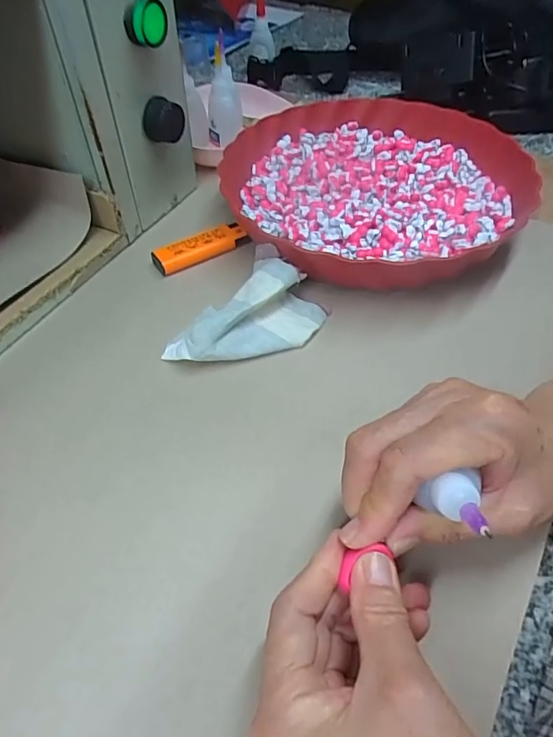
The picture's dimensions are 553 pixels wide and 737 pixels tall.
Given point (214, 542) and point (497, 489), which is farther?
point (214, 542)

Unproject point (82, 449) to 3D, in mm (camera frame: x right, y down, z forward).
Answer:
(-112, 47, 288)

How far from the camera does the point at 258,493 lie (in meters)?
0.27

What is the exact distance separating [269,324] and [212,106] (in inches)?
11.00

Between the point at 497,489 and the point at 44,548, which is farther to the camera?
the point at 44,548

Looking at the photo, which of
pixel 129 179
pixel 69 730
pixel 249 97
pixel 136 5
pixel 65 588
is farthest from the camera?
pixel 249 97

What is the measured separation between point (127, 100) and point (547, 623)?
412mm

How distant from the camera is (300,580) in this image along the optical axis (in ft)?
0.66

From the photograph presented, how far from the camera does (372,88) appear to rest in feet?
2.10

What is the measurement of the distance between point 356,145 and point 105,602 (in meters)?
0.42

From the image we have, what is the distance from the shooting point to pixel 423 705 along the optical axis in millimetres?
155

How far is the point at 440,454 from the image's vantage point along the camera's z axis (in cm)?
19.5

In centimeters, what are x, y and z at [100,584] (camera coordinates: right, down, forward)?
(-8.6, 10.5, 24.3)

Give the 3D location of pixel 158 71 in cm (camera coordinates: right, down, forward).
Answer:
(-8.8, -22.1, 37.1)

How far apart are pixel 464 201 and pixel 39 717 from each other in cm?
41.5

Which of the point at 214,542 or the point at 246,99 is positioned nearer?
the point at 214,542

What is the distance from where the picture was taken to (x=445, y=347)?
1.137ft

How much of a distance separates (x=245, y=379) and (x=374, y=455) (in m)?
0.13

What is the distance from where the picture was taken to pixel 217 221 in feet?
1.48

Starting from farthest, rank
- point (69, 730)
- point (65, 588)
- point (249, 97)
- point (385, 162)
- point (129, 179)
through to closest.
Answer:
1. point (249, 97)
2. point (385, 162)
3. point (129, 179)
4. point (65, 588)
5. point (69, 730)

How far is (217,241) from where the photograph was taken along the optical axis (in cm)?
40.2

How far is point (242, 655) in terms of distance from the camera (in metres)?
0.23

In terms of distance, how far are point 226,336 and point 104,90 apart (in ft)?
0.62
